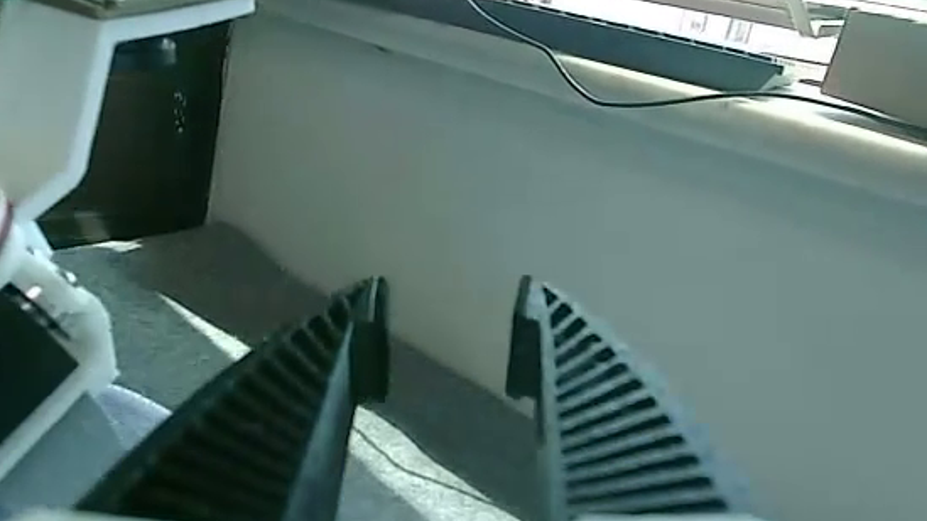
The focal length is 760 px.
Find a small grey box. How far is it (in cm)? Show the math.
Location: (899, 68)
Edge pixels: (891, 115), (910, 21)
Span in pixels = sqrt((910 - 891)^2 + (115 - 21)^2) = 96 px
Physical span ≈ 5.0 cm
Distance = focal length * physical span / span in pixels = 760 * 5.0 / 96 = 39.6 cm
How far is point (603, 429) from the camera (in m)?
0.090
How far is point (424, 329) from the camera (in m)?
0.626
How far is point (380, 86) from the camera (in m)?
0.633
